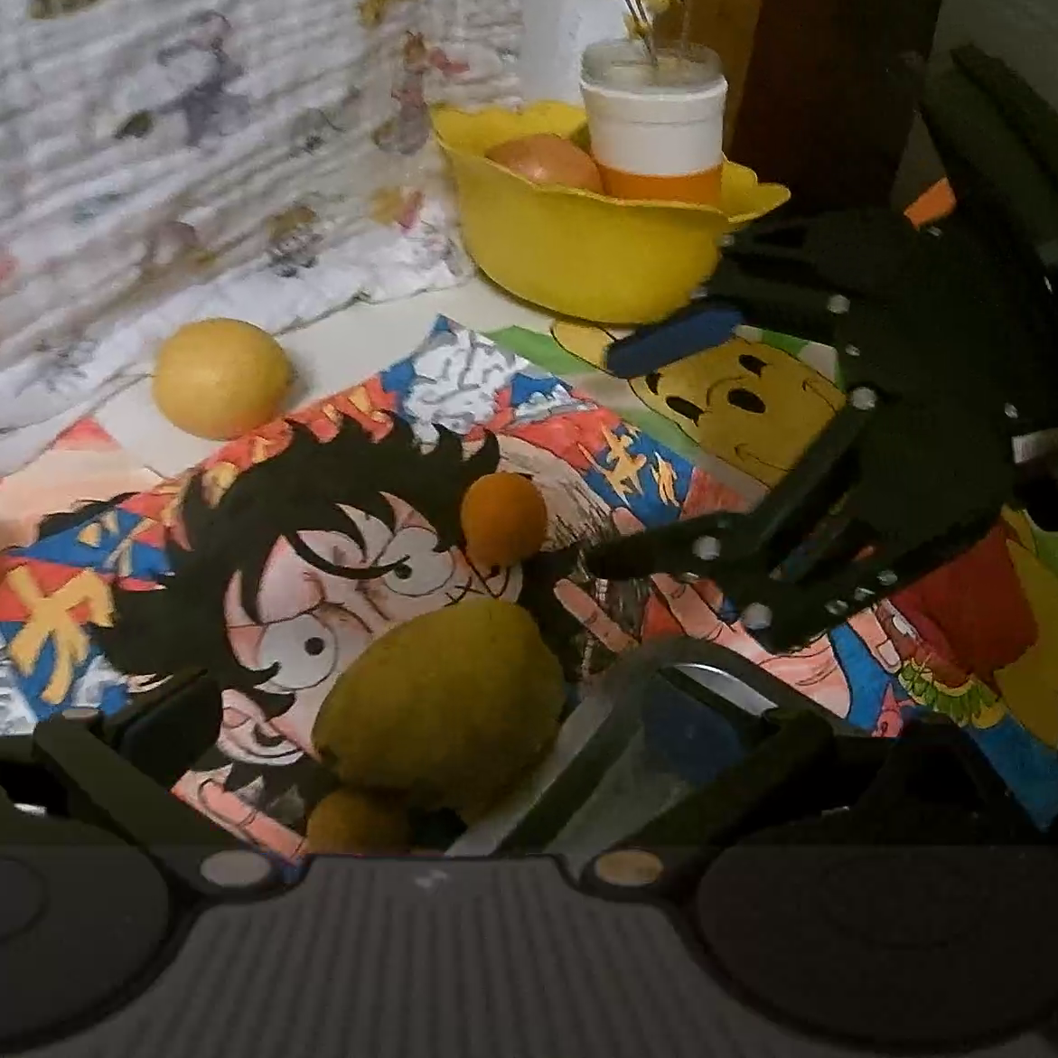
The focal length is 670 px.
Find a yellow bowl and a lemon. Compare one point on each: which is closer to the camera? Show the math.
Yellow bowl: pixel (589, 257), depth ~ 33.6 cm
Lemon: pixel (223, 375), depth ~ 27.4 cm
Comparison: 27.4 < 33.6
Closer: lemon
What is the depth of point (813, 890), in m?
0.050
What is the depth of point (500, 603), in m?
0.192
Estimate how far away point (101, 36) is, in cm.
20.0
